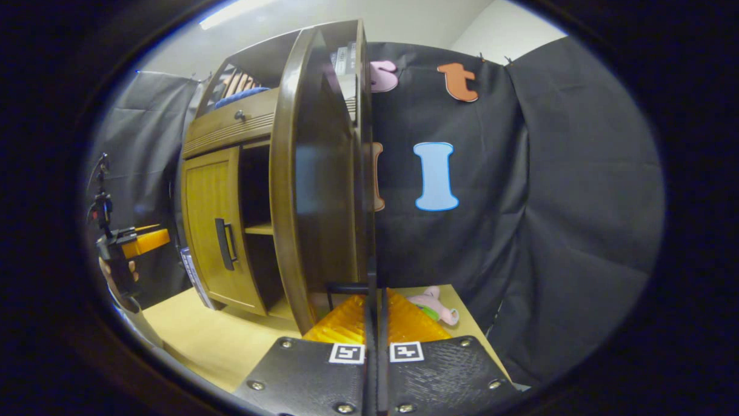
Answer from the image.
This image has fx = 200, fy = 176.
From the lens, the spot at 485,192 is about 69.0 cm away.
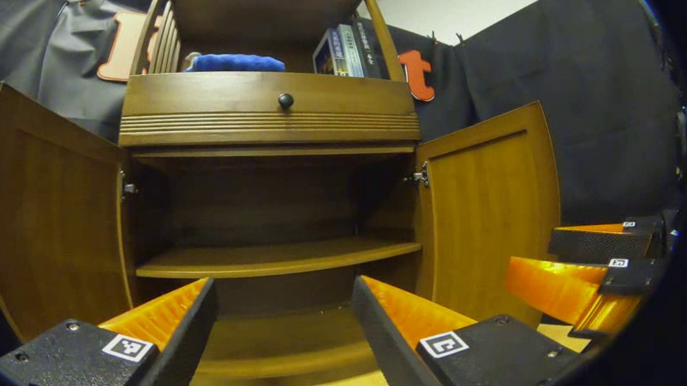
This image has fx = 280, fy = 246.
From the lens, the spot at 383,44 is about 57.1 cm away.
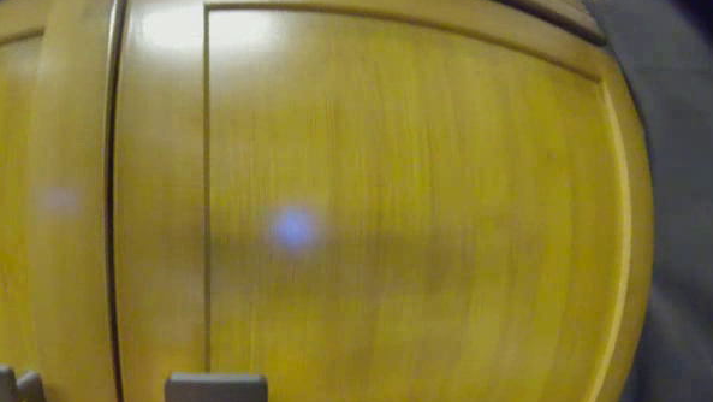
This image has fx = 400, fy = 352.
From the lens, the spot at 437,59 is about 16.5 cm away.
